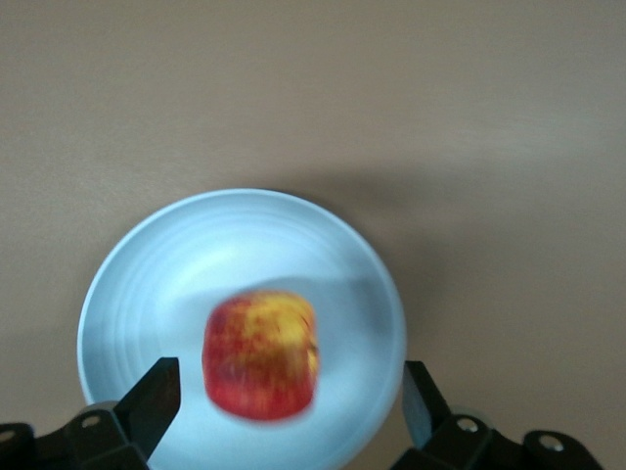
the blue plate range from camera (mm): 240
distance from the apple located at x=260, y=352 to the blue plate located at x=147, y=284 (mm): 88
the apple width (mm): 70
